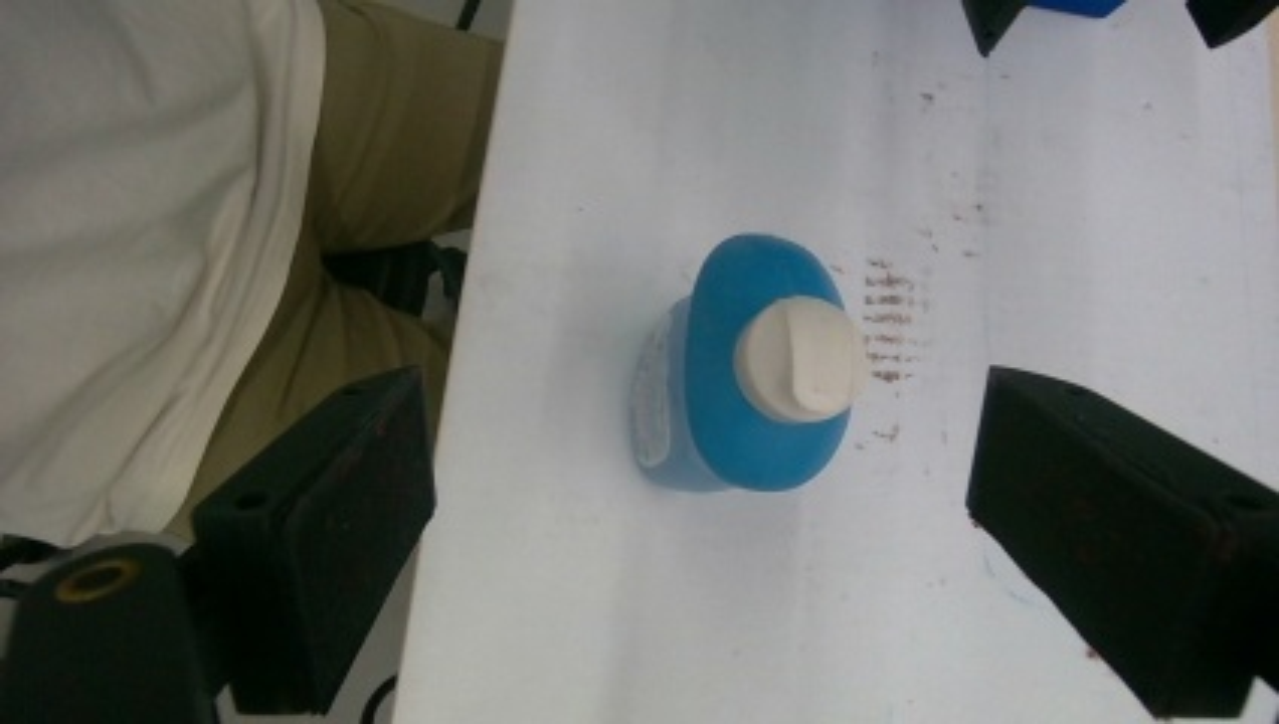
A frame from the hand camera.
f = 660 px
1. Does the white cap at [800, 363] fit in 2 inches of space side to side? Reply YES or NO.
YES
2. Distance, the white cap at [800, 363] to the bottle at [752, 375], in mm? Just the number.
14
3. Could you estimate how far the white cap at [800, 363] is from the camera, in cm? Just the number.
16.1
